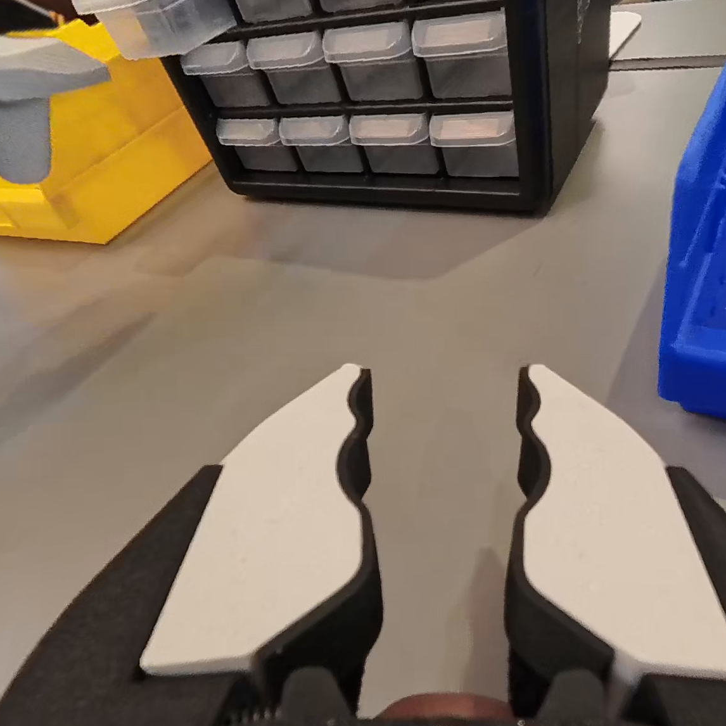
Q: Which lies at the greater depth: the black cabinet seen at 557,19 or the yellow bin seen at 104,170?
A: I'd go with the yellow bin.
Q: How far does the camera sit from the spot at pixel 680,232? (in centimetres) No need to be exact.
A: It's 13 centimetres away.
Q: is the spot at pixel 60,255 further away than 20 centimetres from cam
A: yes
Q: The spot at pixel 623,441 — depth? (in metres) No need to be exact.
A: Maybe 0.09 metres.
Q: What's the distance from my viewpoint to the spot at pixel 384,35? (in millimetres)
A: Depth: 297 millimetres.
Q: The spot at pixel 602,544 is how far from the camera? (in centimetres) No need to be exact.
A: I'd estimate 7 centimetres.
